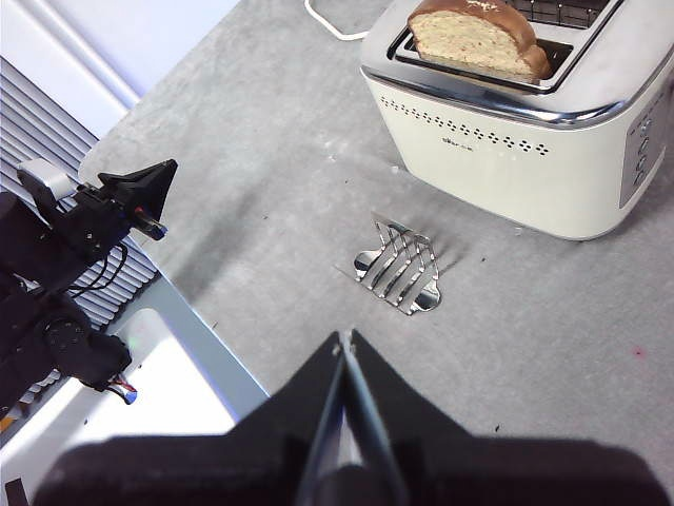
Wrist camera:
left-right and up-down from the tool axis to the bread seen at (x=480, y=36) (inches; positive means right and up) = 3.8, 3.6
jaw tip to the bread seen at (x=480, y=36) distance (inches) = 11.7
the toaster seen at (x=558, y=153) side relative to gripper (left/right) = right
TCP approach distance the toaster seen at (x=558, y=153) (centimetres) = 24.4
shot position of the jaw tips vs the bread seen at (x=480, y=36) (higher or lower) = lower
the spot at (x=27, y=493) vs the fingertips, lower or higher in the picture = lower
